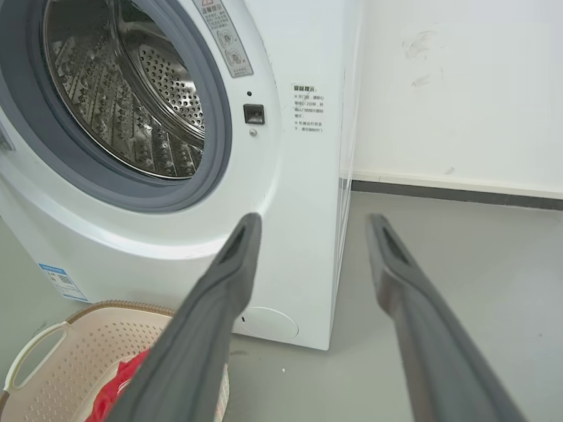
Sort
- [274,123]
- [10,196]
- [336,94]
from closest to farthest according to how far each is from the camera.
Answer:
[336,94]
[274,123]
[10,196]

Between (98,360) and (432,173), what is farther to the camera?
(432,173)

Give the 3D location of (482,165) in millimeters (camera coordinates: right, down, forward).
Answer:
(596, -135, 858)

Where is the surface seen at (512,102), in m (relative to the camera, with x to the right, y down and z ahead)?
(0.604, -0.286, 0.736)

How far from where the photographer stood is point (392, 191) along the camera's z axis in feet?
3.297

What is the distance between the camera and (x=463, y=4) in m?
0.658

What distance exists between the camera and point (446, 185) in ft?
3.011

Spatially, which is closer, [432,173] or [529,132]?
[529,132]

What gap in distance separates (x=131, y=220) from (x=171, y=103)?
0.426m

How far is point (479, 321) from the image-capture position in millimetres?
620

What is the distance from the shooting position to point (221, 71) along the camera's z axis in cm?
32.4

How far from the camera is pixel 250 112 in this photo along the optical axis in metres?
0.343

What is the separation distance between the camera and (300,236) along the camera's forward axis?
1.360 feet

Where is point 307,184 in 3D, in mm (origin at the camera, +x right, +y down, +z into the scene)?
(31, -32, 359)

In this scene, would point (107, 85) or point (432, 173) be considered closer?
point (107, 85)

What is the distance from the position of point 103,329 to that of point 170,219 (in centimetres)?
26.8

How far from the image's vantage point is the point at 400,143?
2.952 feet

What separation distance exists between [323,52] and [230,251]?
0.775 feet

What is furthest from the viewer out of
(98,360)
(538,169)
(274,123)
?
(538,169)

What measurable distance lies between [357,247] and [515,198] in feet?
1.757

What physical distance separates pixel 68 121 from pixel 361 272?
0.673 metres

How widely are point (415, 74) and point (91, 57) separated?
2.537ft

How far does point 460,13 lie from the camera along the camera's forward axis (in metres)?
0.670
